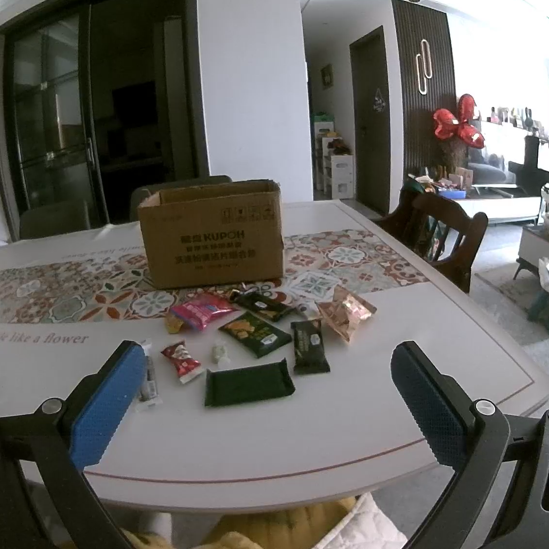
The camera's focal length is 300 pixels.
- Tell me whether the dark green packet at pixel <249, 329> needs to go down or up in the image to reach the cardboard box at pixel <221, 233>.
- Up.
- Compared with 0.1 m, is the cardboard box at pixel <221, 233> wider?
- Yes.
